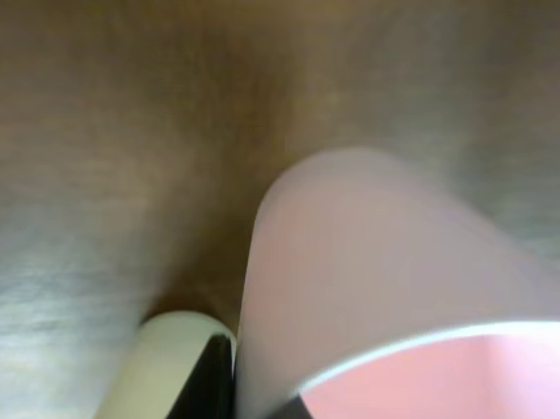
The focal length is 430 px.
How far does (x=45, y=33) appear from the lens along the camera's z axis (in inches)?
5.88

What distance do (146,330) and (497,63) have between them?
0.19 m

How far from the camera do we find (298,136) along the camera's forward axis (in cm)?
17.6

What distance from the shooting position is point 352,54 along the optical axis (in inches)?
6.46

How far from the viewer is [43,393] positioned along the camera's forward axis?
0.23m

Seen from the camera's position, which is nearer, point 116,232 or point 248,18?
point 248,18

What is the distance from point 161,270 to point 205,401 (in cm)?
14.2

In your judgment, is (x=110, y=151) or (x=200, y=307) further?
(x=200, y=307)

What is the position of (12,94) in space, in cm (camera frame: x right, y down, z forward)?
(-10.5, -4.5, 15.8)

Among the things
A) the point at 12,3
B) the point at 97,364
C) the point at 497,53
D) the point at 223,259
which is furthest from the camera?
the point at 97,364

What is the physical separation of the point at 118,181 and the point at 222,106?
0.06 meters

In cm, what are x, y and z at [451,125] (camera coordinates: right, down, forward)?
(7.0, -3.5, 18.1)

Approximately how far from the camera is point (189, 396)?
0.07 metres

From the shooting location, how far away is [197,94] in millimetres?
165

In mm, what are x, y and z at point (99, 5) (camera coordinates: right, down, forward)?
(-65, -74, 147)

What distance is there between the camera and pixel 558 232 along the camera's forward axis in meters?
0.21

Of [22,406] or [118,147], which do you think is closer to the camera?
[118,147]

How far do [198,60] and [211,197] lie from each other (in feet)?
0.19

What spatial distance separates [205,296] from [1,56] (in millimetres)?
134

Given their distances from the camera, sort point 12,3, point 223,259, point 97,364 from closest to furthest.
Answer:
1. point 12,3
2. point 223,259
3. point 97,364

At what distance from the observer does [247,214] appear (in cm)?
19.0

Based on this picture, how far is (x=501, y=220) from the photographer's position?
204 millimetres

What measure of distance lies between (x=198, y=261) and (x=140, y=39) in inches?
3.91
